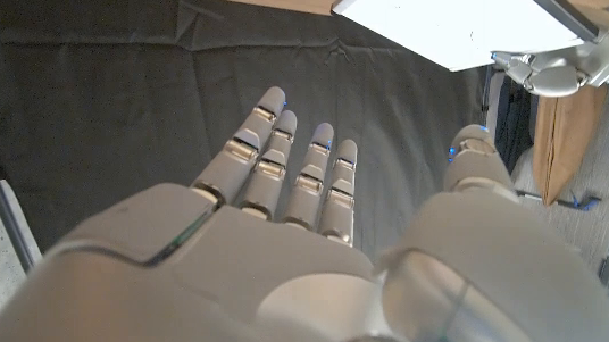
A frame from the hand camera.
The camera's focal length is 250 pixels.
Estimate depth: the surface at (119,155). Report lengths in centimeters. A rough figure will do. 58 centimeters
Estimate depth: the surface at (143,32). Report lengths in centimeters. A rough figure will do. 54 centimeters
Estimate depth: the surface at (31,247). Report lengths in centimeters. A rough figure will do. 56 centimeters
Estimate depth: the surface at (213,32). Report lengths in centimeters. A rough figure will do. 59 centimeters
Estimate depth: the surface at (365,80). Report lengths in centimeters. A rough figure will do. 80 centimeters
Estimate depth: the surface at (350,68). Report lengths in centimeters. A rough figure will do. 76 centimeters
